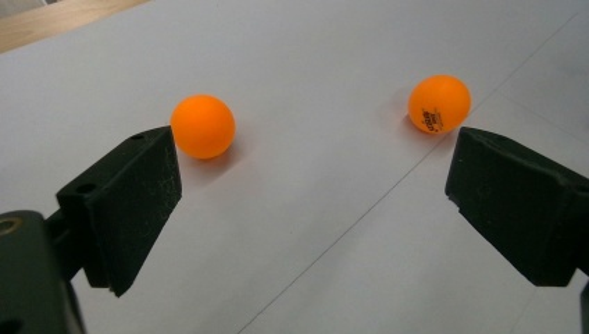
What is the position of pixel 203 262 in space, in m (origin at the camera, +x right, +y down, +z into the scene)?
(-0.049, 0.051, 0.163)

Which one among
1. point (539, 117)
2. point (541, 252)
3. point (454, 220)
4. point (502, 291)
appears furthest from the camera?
point (539, 117)

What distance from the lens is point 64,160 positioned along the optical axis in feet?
0.642

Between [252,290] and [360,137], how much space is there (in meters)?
0.126

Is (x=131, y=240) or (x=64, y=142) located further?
(x=64, y=142)

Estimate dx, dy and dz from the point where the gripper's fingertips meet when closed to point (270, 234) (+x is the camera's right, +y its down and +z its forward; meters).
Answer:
(-0.019, 0.043, 0.066)

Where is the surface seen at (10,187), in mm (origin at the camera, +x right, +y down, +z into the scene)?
(-174, 12, 184)

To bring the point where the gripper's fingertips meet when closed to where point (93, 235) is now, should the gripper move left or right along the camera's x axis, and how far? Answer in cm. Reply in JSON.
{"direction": "left", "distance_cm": 4.6}

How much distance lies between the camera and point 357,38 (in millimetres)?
285

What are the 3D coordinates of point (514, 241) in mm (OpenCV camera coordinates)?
(53, 18, 72)

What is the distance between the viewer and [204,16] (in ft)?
0.967

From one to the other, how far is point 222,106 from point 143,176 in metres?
0.116

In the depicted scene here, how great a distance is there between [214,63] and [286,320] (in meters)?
0.206

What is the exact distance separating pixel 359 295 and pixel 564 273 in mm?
104

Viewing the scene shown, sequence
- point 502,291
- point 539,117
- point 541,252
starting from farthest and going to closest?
1. point 539,117
2. point 502,291
3. point 541,252

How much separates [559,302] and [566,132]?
0.139 meters

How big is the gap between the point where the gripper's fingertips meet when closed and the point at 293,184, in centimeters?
8.7

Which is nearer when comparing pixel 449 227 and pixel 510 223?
pixel 510 223

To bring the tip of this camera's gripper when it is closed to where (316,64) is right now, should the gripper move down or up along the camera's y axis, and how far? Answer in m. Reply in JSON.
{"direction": "up", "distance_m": 0.084}

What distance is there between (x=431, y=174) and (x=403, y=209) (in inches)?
1.42

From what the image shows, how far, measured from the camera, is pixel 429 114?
0.657 ft

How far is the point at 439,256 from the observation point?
17.1cm

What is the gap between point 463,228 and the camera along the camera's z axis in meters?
0.182

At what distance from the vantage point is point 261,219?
179 mm

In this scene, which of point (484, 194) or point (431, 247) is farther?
point (431, 247)

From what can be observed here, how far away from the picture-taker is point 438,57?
276 millimetres

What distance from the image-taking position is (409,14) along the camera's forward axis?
12.40 inches
